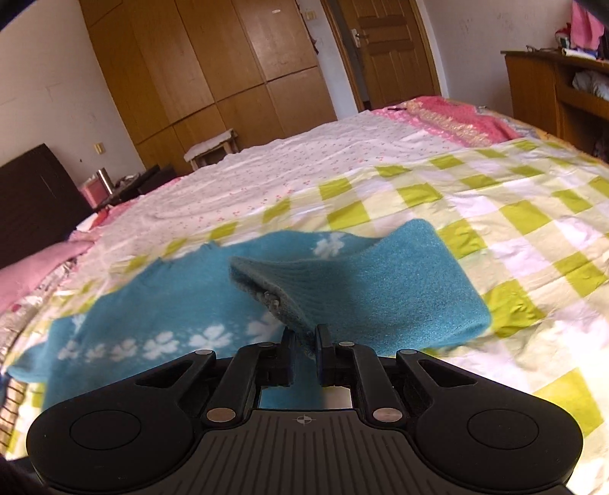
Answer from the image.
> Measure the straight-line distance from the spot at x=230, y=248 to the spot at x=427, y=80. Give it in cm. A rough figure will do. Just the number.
283
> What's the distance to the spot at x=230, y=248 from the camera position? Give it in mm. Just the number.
384
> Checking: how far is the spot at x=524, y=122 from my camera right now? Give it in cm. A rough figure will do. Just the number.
90
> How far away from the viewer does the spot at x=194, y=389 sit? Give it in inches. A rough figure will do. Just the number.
3
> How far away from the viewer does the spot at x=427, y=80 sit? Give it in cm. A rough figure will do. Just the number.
218
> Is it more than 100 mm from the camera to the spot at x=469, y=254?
yes
